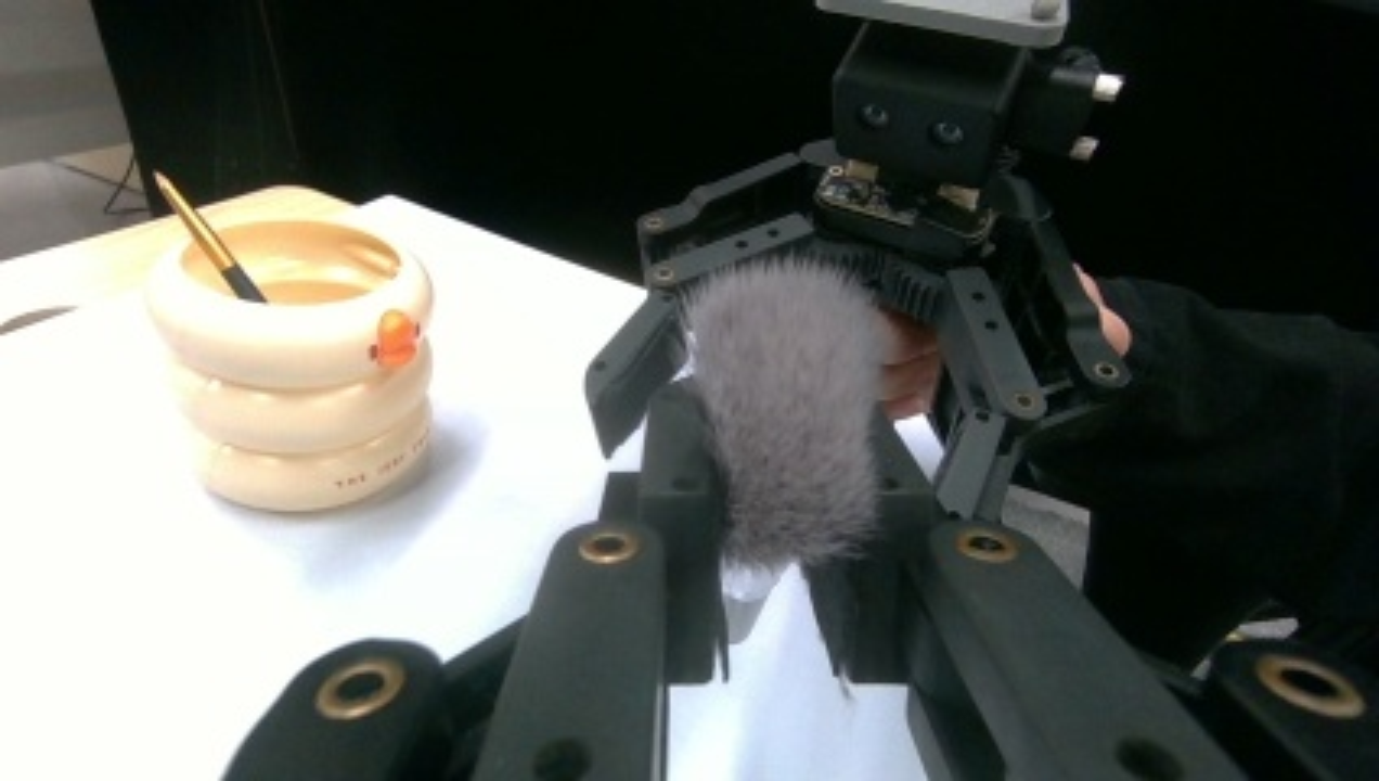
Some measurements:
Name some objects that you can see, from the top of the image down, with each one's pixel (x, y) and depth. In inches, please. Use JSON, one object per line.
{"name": "paintbrush", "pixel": [196, 226], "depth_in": 10.6}
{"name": "cream ribbed pen holder", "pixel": [313, 395], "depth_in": 10.4}

